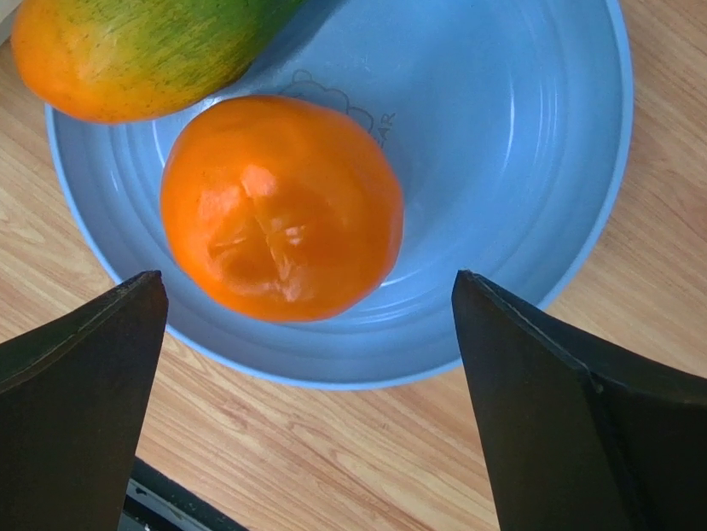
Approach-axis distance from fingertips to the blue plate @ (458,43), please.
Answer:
8.9 centimeters
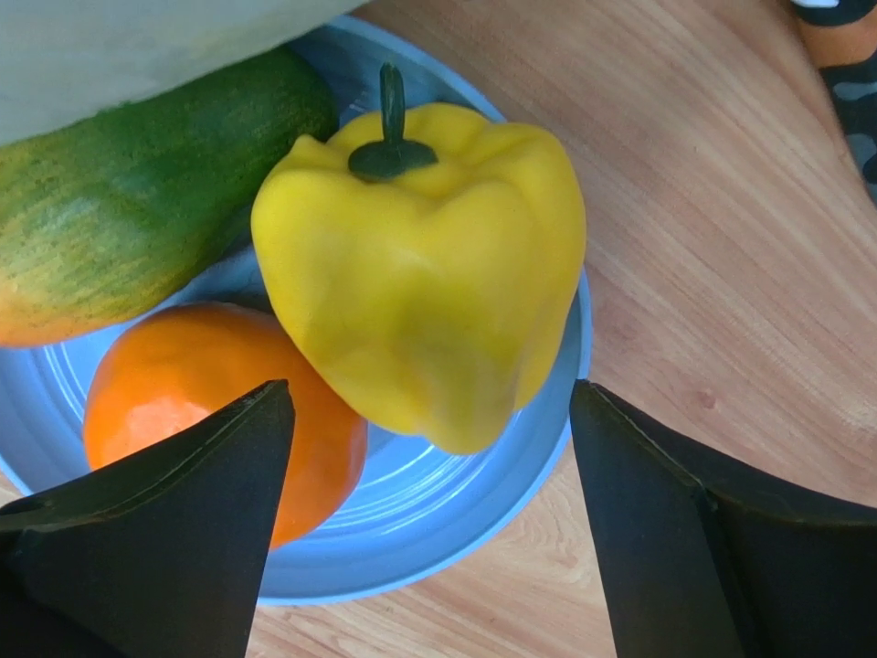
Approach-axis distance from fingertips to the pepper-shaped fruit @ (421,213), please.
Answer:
1.2 centimeters
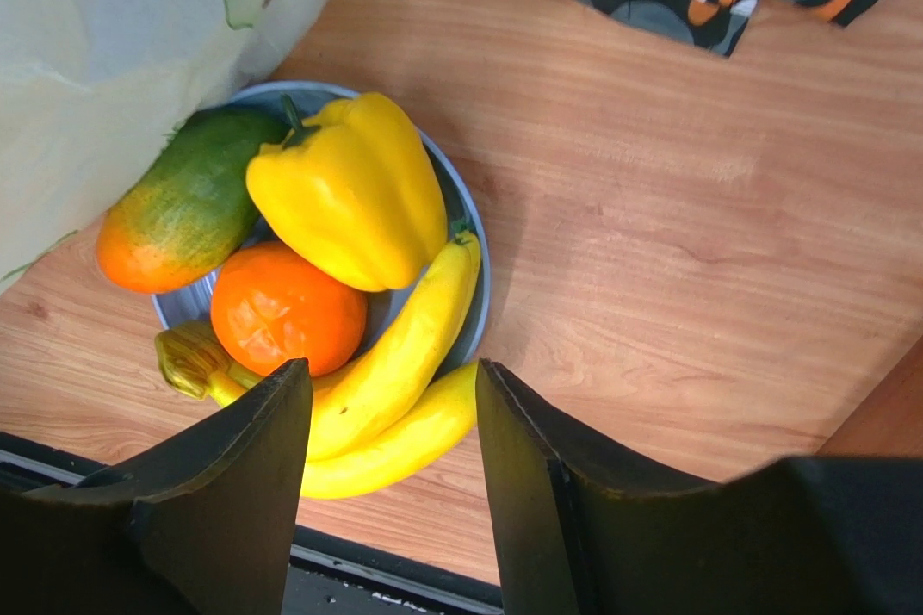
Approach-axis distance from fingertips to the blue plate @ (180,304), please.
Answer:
13.4 centimeters
